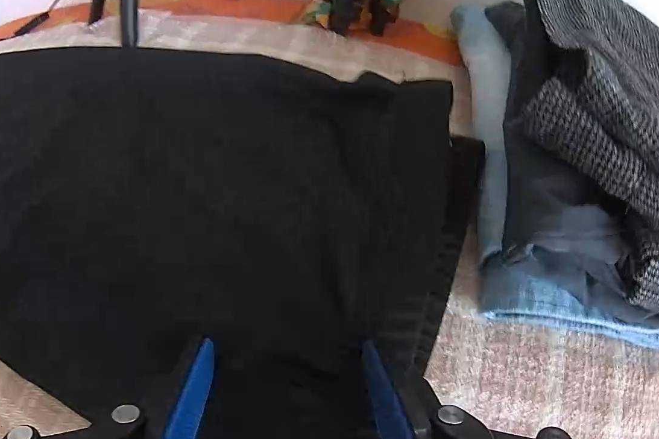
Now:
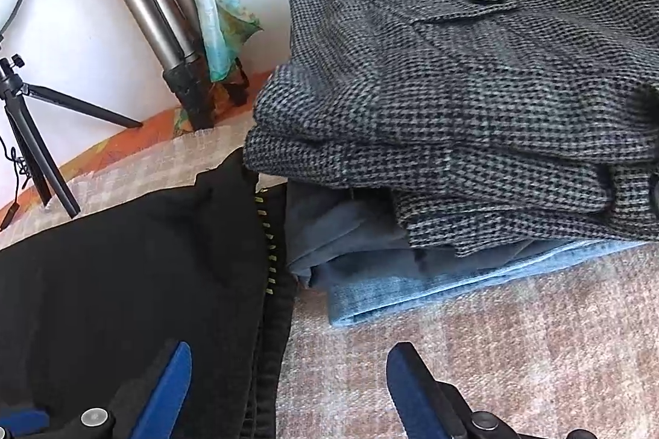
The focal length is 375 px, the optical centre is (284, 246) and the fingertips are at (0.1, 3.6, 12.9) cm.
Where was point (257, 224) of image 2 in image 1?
[446, 167]
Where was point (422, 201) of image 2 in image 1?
out of view
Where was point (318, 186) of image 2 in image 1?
[584, 177]
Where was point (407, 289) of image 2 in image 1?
[572, 309]
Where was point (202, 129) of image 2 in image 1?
[335, 33]
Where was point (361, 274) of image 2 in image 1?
[553, 276]
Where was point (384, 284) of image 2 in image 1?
[560, 295]
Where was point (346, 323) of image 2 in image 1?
[491, 316]
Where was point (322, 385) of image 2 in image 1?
[455, 374]
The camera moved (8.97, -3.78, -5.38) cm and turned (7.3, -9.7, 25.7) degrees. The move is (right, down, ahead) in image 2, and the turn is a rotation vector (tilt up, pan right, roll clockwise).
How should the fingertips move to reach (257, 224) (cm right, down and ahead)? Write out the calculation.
Same point in image 1: (446, 167)
Lens distortion: large, but it mostly cancels out here
Without the rotation = (446, 167) rotated by (-7.3, 9.7, -25.7) degrees = (475, 131)
Disparity in x = 475 - 257 = 218 px
Pixels from centre = 475 - 284 = 191 px
Depth = (focal length · move right - pixels from centre · move ahead) / disparity = (375 · 8.97 - 191 · (-5.38)) / 218 = (3363.75 - (-1027.58)) / 218 = 4391.33 / 218 = 20.1 cm
Right of the camera = (x - centre x) · depth / focal length = (257 - 284) · 20.1 / 375 = -1.4 cm
Down from the camera = (y - centre y) · depth / focal length = (224 - 246) · 20.1 / 375 = -1.2 cm
From the fingertips = (right, down, depth) - fingertips = (-1.4, -1.2, 20.1) - (0.1, 3.6, 12.9) = (-1.5, -4.8, 7.2) cm
Would closing now pinch that exact spot? no
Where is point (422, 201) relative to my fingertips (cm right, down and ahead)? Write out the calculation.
Same point in image 1: out of view, so can't triangulate
Depth ≈ 11.3 cm
Right of the camera ≈ 4.4 cm
Down from the camera ≈ -1.5 cm
From the fingertips = (right, down, depth) - fingertips = (4.4, -1.5, 11.3) - (0.1, 3.6, 12.9) = (4.3, -5.1, -1.6) cm
Would closing now pinch that exact spot? no
